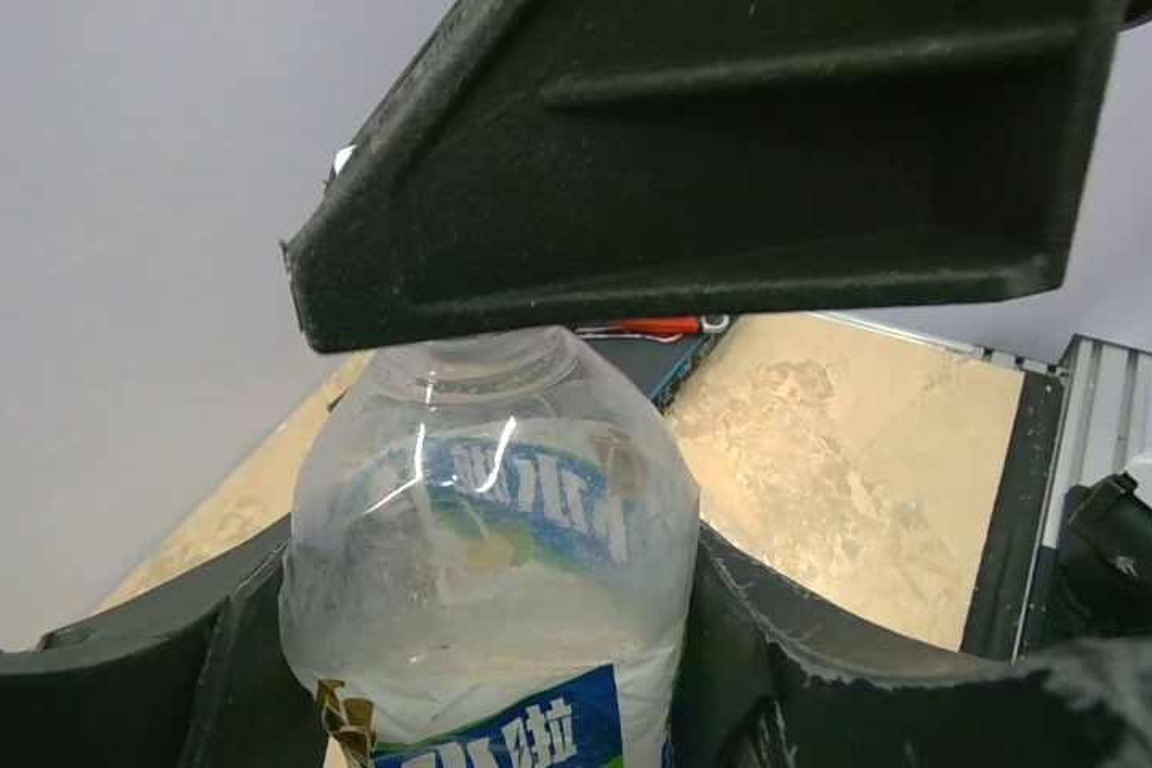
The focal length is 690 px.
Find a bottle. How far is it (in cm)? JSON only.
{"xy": [493, 528], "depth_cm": 9.1}
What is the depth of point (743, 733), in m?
0.077
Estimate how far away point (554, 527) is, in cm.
9.1
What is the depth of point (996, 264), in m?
0.061
